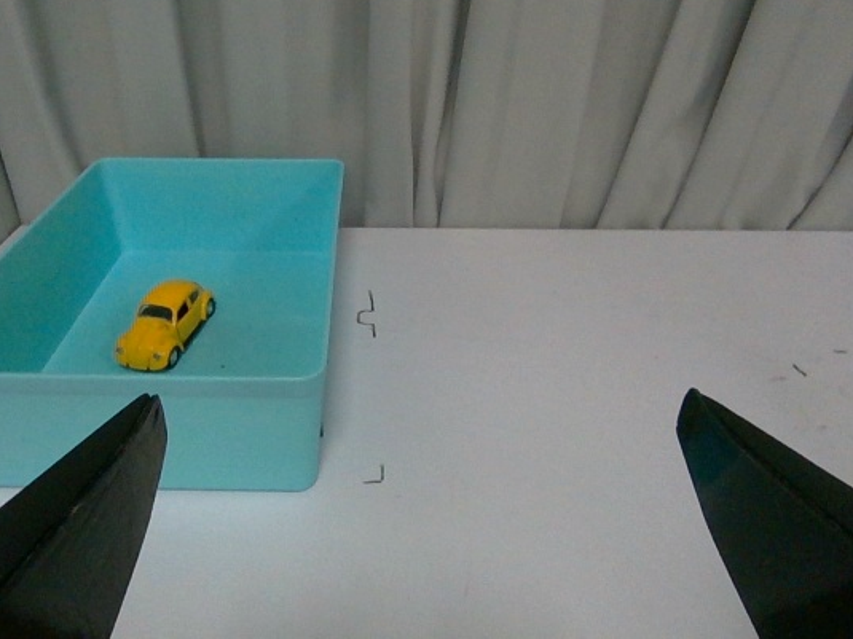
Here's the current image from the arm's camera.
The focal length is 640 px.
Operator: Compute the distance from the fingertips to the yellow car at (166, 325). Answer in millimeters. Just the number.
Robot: 398
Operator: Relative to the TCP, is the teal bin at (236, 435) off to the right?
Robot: nope
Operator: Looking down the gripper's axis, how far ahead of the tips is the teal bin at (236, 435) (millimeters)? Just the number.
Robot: 185
